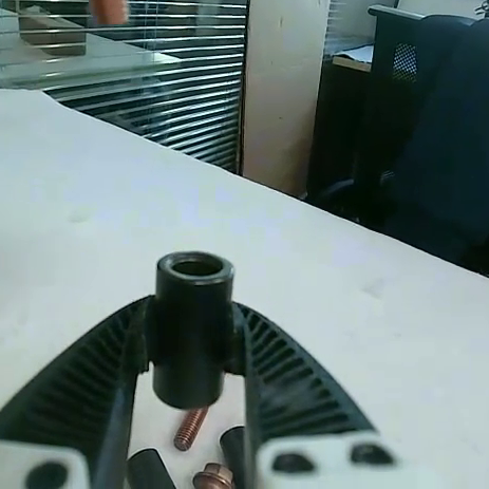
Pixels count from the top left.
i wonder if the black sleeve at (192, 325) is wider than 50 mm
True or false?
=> false
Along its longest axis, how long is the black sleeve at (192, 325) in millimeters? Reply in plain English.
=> That's around 42 mm.
